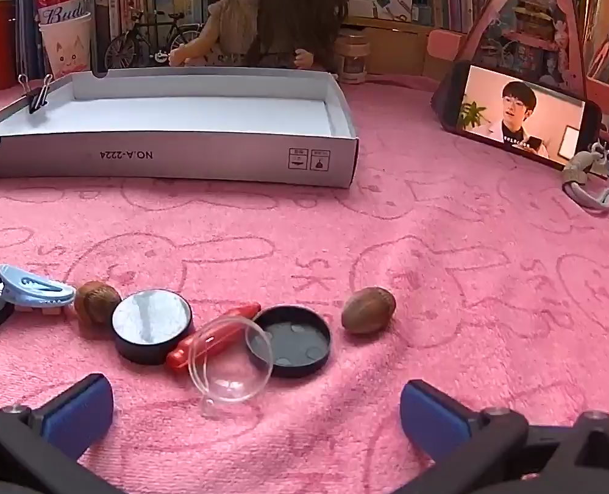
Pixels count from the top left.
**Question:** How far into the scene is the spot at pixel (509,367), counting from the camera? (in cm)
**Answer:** 17.8 cm

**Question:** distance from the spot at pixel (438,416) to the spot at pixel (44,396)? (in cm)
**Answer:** 13.8 cm

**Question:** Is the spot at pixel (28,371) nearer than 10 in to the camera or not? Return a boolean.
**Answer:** True

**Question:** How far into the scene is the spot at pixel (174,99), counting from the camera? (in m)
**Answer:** 0.468 m

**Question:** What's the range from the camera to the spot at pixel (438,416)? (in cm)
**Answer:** 11.1 cm

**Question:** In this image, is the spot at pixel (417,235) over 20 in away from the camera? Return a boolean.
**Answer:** False

